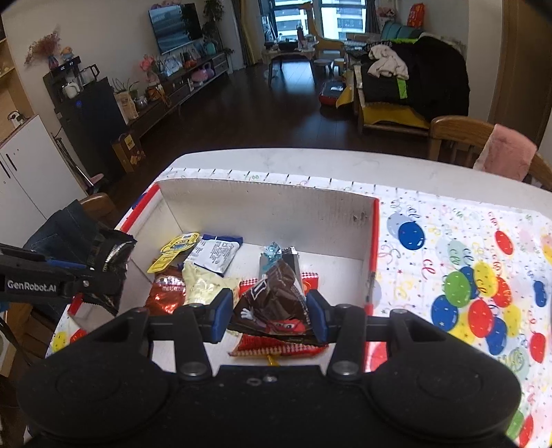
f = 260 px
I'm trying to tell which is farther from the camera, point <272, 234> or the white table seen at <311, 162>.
The white table seen at <311, 162>

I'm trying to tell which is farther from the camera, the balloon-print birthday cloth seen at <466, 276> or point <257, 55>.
Point <257, 55>

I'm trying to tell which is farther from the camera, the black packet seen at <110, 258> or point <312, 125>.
Point <312, 125>

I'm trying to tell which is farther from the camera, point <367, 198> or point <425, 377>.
Point <367, 198>

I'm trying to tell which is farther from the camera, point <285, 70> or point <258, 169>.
Point <285, 70>

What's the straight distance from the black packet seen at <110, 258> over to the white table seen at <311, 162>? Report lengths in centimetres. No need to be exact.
39cm

